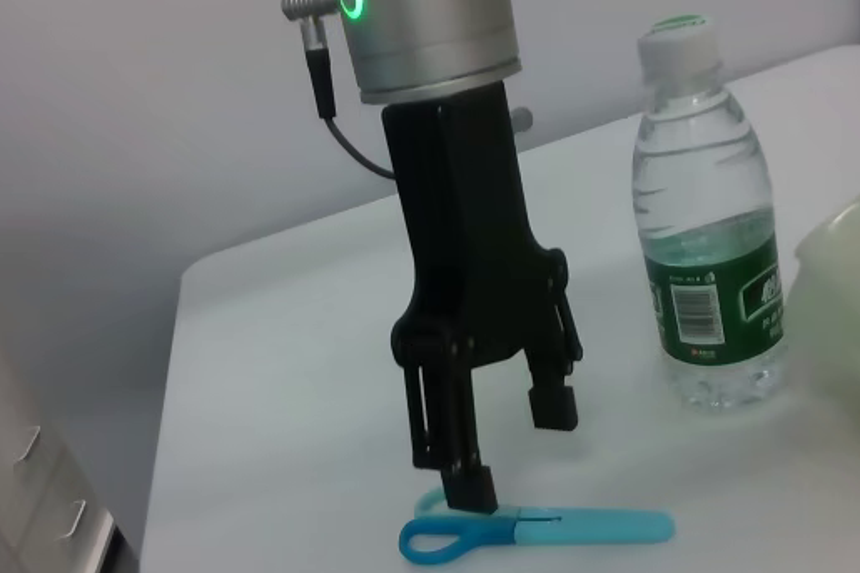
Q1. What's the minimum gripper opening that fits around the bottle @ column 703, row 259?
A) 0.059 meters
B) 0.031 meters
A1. A)

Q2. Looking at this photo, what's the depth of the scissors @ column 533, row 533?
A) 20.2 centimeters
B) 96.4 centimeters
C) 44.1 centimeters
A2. C)

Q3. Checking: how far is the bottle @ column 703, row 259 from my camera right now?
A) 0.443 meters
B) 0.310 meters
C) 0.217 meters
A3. A)

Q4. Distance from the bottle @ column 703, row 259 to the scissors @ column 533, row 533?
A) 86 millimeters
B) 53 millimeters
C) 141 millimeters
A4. C)

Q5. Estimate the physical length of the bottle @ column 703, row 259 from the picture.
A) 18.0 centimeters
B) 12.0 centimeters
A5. A)

